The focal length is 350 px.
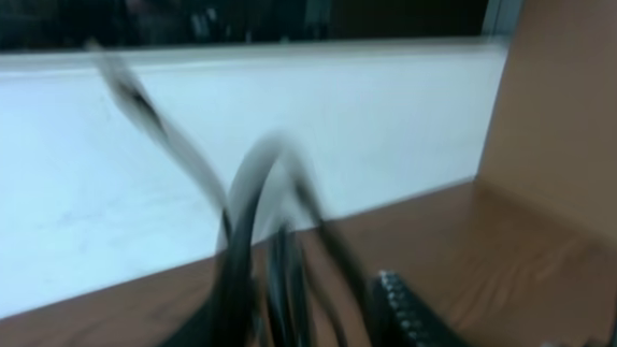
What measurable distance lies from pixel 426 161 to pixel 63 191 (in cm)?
75.2

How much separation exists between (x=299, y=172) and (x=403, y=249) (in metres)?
0.262

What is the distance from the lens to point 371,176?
0.800 m

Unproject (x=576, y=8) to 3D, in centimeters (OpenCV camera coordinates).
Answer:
(57.9, -35.8, 72.9)

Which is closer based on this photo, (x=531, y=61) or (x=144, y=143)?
(x=144, y=143)

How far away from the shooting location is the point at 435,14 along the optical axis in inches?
33.26

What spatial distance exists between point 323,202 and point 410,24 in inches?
18.50

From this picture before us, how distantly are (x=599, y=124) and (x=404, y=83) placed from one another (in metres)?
0.429

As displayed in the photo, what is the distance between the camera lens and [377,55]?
0.688 metres

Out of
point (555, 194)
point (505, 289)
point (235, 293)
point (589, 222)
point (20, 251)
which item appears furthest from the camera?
point (555, 194)

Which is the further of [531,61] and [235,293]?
[531,61]

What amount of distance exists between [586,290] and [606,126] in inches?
14.08

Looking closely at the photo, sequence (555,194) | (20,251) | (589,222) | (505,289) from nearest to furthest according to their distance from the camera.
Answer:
(20,251) → (505,289) → (589,222) → (555,194)

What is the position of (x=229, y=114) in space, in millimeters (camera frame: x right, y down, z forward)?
(-132, -99, 586)

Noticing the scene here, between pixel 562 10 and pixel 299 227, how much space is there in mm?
756

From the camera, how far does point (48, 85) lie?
454 mm

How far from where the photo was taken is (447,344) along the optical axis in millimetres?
62

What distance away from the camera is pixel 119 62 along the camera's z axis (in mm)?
487

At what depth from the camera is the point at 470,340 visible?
51.4 centimetres

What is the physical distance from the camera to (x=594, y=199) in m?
0.764

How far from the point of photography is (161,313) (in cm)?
54.8

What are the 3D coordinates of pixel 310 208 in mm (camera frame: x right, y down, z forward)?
(4, 75, 748)

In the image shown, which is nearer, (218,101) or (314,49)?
(218,101)
